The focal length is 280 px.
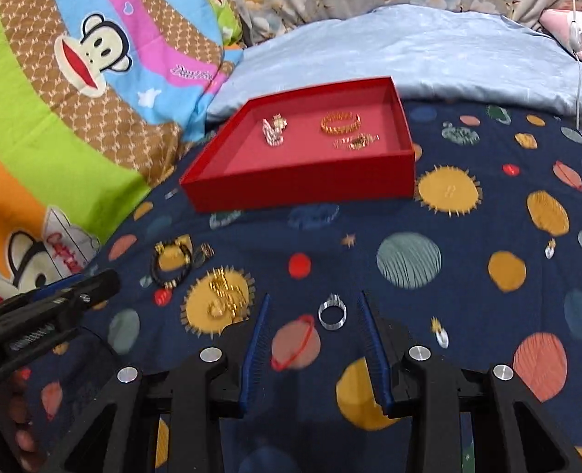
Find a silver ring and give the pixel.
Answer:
[332, 313]

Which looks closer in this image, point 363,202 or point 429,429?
point 429,429

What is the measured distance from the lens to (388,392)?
63mm

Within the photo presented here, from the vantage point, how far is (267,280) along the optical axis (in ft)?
0.765

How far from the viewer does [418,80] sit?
14.39 inches

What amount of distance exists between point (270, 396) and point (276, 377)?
0.014m

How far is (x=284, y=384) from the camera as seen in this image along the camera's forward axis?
0.557 ft

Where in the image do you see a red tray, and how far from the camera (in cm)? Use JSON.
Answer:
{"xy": [299, 188], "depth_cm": 26.4}

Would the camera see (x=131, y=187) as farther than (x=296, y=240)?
Yes

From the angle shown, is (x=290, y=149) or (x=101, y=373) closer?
(x=101, y=373)

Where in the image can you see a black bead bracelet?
(170, 264)

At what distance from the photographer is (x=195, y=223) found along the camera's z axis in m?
0.315

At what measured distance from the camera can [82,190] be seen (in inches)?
13.26

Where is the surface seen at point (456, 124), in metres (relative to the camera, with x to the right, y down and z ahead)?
(0.221, -0.152, 0.317)

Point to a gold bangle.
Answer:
[340,123]

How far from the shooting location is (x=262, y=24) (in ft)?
3.249

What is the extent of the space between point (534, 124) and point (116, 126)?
0.694 meters

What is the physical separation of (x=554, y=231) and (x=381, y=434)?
0.220 m

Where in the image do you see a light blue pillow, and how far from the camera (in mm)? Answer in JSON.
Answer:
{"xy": [428, 54], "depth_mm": 462}

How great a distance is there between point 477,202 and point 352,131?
20.1 cm

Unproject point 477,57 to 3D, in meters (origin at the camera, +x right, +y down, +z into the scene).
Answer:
(0.393, -0.386, 0.425)

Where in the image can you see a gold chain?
(225,296)

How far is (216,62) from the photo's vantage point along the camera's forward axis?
0.625 m
